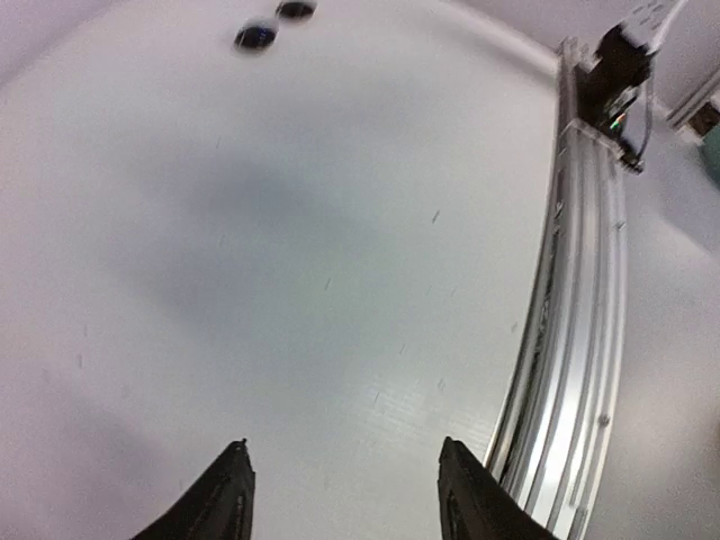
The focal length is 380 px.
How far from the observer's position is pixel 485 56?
0.52 m

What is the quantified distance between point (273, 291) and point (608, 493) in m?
0.36

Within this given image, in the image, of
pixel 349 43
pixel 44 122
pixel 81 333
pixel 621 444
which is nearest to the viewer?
pixel 81 333

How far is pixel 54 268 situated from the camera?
269 millimetres

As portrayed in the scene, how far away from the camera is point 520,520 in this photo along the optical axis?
5.8 cm

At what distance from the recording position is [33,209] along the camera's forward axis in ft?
0.94

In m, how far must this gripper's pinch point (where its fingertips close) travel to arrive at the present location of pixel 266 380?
0.19

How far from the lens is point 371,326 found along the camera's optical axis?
0.991ft

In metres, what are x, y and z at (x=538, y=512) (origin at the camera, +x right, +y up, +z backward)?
(0.158, -0.208, -0.247)

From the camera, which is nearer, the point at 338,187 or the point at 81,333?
the point at 81,333

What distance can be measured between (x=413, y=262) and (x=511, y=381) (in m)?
0.14

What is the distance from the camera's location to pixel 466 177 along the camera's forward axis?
0.39 meters

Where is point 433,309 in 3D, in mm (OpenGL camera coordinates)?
(71, -40, -318)

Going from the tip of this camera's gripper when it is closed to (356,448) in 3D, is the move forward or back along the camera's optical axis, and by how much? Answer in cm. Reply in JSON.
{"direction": "forward", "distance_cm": 16.6}

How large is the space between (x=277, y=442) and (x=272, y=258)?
14.6 cm

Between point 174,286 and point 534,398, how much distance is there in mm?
321

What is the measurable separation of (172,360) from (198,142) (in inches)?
8.43

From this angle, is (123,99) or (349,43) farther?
(349,43)

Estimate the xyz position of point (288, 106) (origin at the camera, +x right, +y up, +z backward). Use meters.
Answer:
(-0.066, 0.171, -0.391)

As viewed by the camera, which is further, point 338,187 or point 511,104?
point 511,104

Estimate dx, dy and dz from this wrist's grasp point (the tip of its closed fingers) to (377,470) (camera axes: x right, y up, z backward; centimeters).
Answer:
(2.1, -10.0, -16.1)

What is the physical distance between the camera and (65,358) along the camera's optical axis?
241 millimetres

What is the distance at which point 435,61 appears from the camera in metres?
0.48

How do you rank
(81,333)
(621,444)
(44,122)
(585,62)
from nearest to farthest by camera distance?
(81,333)
(621,444)
(44,122)
(585,62)

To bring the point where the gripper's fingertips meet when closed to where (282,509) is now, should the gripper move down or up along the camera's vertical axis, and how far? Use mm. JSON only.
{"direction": "down", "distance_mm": 121}

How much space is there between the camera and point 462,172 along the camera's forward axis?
39.4 cm

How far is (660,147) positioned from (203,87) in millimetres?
769
